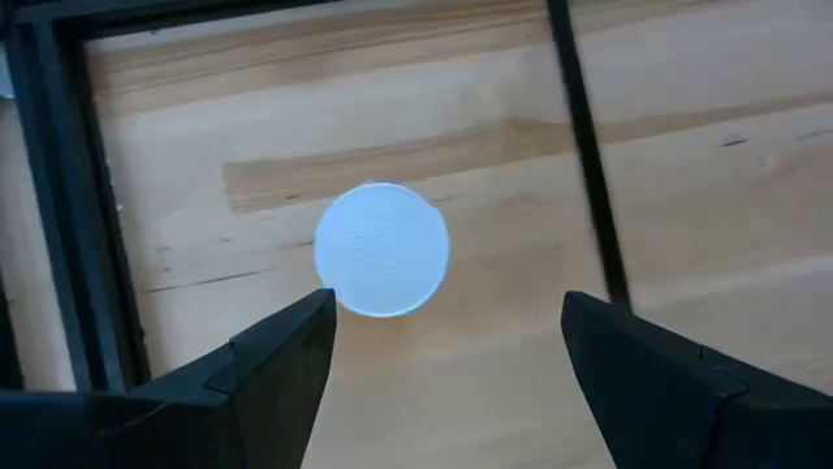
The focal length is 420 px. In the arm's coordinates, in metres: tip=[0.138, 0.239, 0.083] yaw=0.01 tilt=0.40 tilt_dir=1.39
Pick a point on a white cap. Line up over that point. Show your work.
White cap: at (383, 248)
Going straight down, the gripper lands at: (440, 298)
Gap right in the picture ≈ -0.020 m
Gap up in the picture ≈ 0.017 m
Picture right, in the arm's axes = (cos(yaw), sin(yaw)) = (cos(0.01), sin(0.01)) = (1.000, 0.010)
Picture up, in the arm's axes = (-sin(yaw), cos(yaw)) = (-0.010, 1.000)
Move = gap right * picture right + gap up * picture up = -0.020 * (1.000, 0.010) + 0.017 * (-0.010, 1.000) = (-0.020, 0.017) m
Target = tip + move = (0.138, 0.239) + (-0.020, 0.017) = (0.118, 0.256) m
Length of the move = sqrt((-0.020)^2 + 0.017^2) = 0.026 m
Lined up before moving (within 0.02 m)? 0.026 >= 0.02, so no
